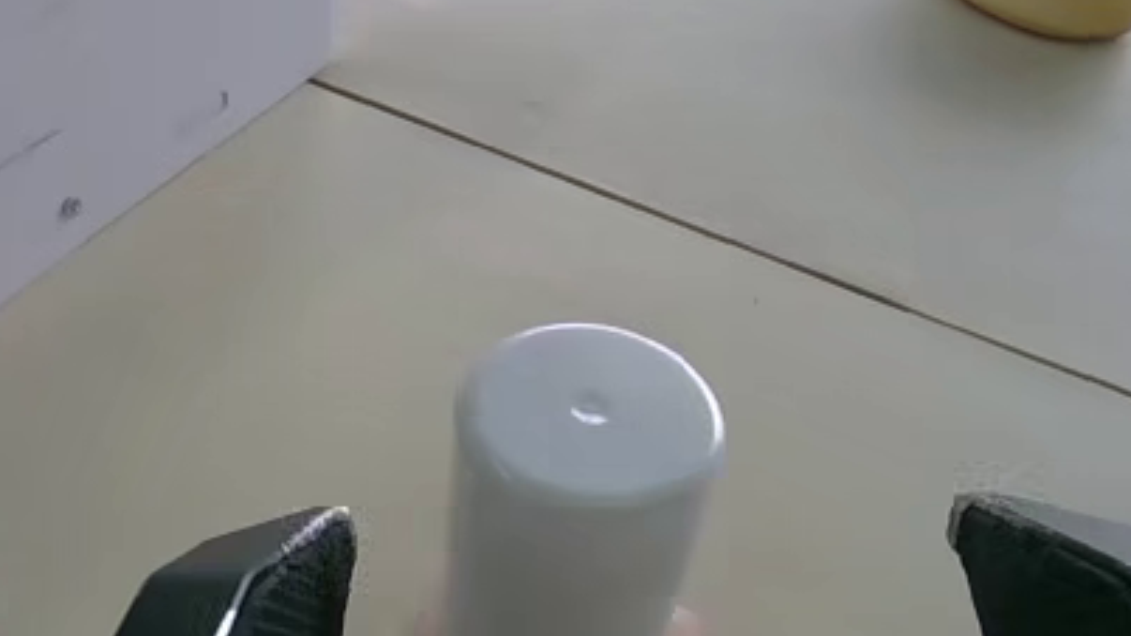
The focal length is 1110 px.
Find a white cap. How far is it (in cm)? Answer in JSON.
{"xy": [589, 431], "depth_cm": 9.6}
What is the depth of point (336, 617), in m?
0.104
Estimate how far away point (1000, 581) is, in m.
0.094
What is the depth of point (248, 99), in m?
0.303
